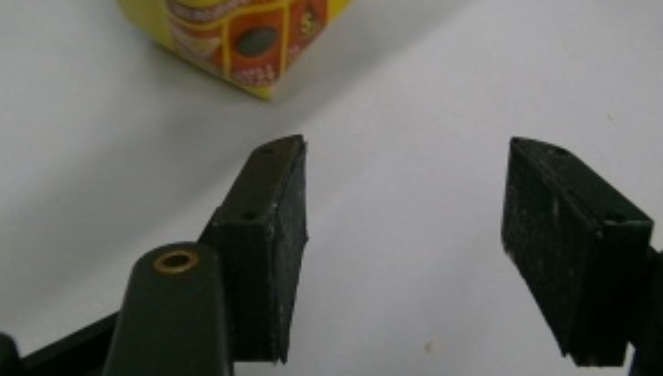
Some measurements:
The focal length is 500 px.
I need the actual distance from the spot at (x=249, y=117) to the spot at (x=392, y=8), not the on-screen one.

8.2 cm

Distance from camera to the spot at (x=432, y=344): does it exceed 9 cm?

Yes

ok so the spot at (x=249, y=117) and the spot at (x=392, y=8), which one is further away from the camera in this shot

The spot at (x=392, y=8)

Camera distance of the spot at (x=290, y=268)?

9.3 cm

